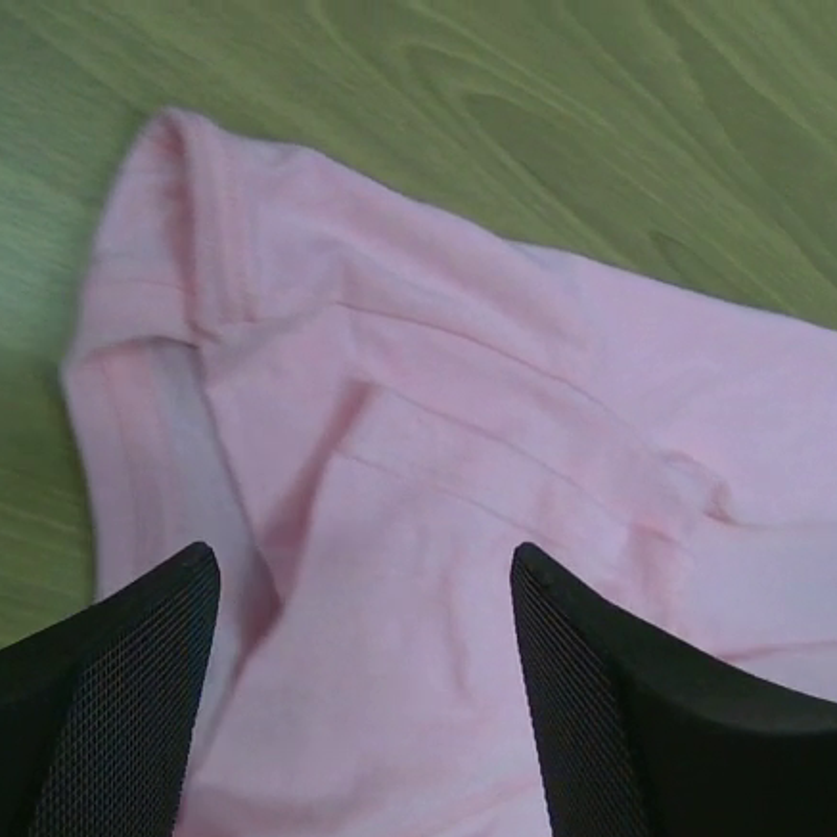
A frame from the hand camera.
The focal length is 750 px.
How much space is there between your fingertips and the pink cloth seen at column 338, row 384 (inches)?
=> Approx. 3.8 in
